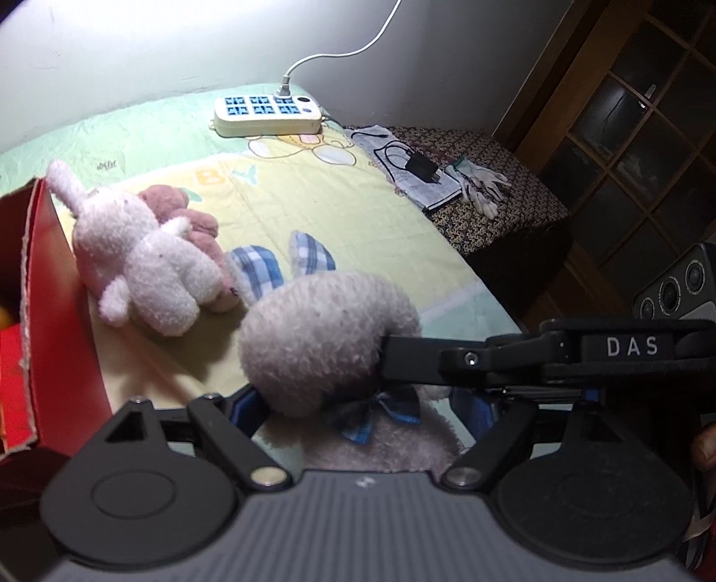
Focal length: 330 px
Operator: What distance separates the spot at pixel (339, 168) from the camera?
A) 27.8 cm
B) 44.3 cm
Robot: B) 44.3 cm
Operator: Work out how far the spot at pixel (525, 91) is from the camera's viewpoint.
A) 176.6 cm
B) 100.2 cm
Robot: B) 100.2 cm
Operator: Looking at this photo, what's the depth of the spot at pixel (419, 68)?
A) 73.3 cm
B) 34.5 cm
C) 16.2 cm
D) 156.0 cm
Robot: A) 73.3 cm
Operator: Is the spot at pixel (246, 416) more in the foreground than the spot at pixel (460, 38)?
A) No
B) Yes
Robot: B) Yes
Operator: The spot at pixel (228, 357) is how far from the camera?
A) 24.9 cm
B) 74.1 cm
C) 43.0 cm
D) 14.4 cm
Robot: A) 24.9 cm
Operator: Could you estimate how far the spot at pixel (268, 226) is from the camera?
A) 34.3 cm
B) 136.7 cm
C) 68.5 cm
Robot: A) 34.3 cm
Operator: What is the true 3D distance from the spot at pixel (419, 68) to the spot at pixel (268, 226)?
A) 70.8 cm
B) 111.9 cm
Robot: A) 70.8 cm
